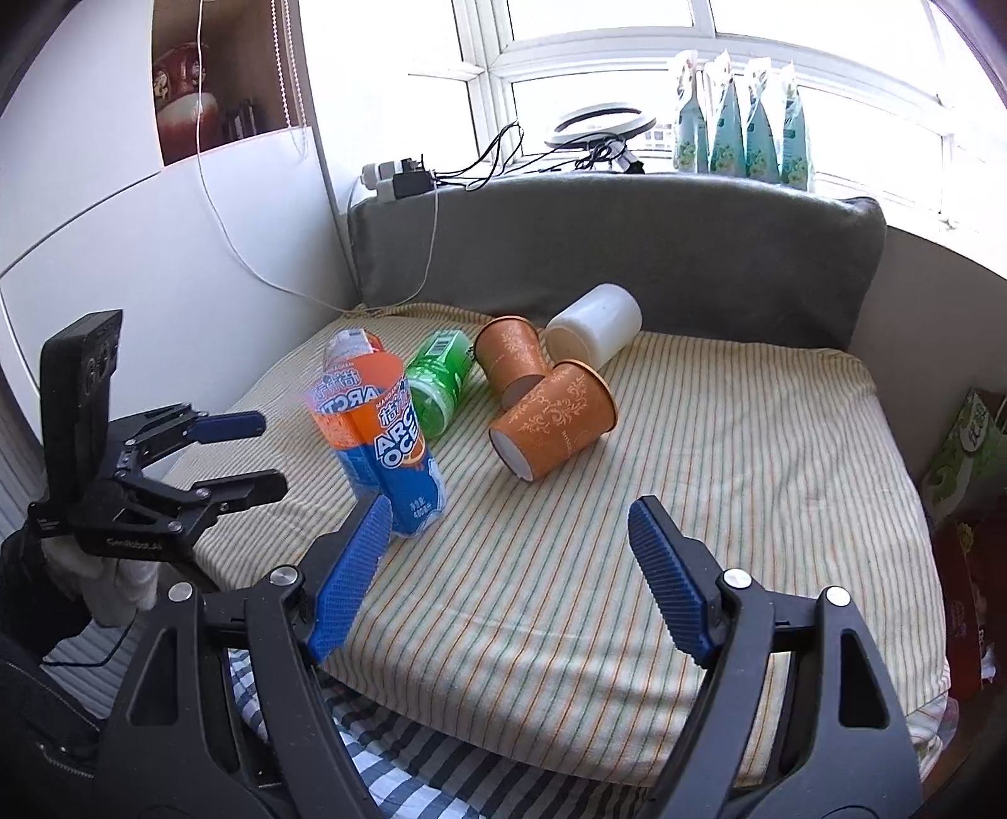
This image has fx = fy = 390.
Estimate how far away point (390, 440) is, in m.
0.22
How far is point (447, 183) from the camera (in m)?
0.54
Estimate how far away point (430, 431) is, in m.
0.34
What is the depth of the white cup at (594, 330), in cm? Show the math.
Physical size ~ 6.7 cm
Edge pixels: (573, 303), (613, 355)
Apparent size = sqrt((613 - 573)**2 + (355 - 303)**2) = 66 px
Depth = focal length * physical size / apparent size = 390 * 6.7 / 66 = 39.6 cm
